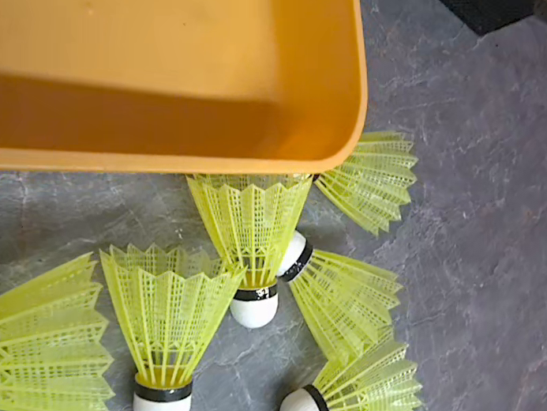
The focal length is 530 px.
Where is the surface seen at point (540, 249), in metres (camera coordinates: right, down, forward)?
(0.296, 0.047, 0.573)

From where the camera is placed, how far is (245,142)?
31.2 centimetres

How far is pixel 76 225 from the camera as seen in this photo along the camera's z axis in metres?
0.245

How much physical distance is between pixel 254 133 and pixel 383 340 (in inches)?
5.38

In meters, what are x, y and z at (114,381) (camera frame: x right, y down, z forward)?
(-0.074, 0.077, 0.246)

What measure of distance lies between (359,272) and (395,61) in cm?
19.2

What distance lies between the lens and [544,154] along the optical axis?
60.8 cm

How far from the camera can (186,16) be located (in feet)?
0.975

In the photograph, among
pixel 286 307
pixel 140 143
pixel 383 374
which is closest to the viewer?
pixel 140 143

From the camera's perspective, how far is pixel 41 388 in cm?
18.9

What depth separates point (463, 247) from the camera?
46.7 centimetres

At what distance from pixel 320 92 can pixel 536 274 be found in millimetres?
380

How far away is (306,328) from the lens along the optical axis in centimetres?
33.0

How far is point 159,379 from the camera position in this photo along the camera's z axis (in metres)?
0.235

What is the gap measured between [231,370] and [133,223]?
0.303ft

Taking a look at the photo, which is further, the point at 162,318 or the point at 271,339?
the point at 271,339

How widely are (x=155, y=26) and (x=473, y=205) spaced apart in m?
0.331

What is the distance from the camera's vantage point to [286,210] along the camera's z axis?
0.267 m

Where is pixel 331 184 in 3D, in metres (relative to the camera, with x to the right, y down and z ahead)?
(0.037, -0.011, 0.333)

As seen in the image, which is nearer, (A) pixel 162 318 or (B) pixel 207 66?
(A) pixel 162 318

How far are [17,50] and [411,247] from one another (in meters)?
0.294

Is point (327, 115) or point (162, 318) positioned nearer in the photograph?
point (162, 318)

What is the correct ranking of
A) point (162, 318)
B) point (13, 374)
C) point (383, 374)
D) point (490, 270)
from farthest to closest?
point (490, 270)
point (383, 374)
point (162, 318)
point (13, 374)
